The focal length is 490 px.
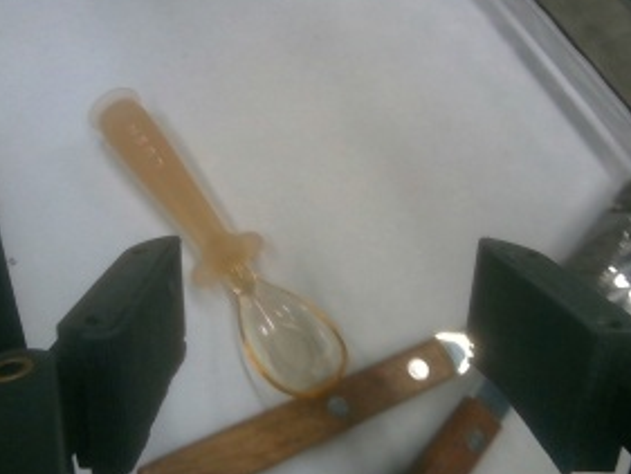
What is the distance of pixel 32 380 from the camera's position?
6.0 centimetres

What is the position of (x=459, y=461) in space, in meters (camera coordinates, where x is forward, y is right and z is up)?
(0.141, 0.041, -0.064)

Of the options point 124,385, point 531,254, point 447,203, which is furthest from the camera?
point 447,203

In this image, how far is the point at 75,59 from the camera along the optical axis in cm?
19.8

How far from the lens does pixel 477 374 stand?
0.532ft

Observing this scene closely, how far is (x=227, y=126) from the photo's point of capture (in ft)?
0.624

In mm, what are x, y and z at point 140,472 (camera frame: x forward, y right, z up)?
(138, -51, -68)

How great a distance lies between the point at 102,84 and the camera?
7.63 inches

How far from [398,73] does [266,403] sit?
0.141 meters

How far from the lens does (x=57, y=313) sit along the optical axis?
0.523 ft

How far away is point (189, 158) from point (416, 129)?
0.293ft

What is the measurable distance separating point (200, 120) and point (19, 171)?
0.072 meters

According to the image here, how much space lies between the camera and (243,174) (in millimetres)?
183

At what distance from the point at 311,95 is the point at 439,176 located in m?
0.060

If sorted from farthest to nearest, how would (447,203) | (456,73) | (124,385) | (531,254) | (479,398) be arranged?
1. (456,73)
2. (447,203)
3. (479,398)
4. (531,254)
5. (124,385)

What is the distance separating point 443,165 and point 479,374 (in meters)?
0.078

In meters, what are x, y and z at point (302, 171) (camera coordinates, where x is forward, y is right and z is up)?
(0.185, -0.005, 0.025)

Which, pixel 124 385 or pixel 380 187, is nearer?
pixel 124 385

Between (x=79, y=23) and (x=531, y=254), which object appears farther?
(x=79, y=23)

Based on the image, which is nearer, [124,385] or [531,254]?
[124,385]

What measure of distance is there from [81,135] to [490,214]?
159mm

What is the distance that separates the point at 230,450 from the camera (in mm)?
139

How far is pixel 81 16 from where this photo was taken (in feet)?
0.676
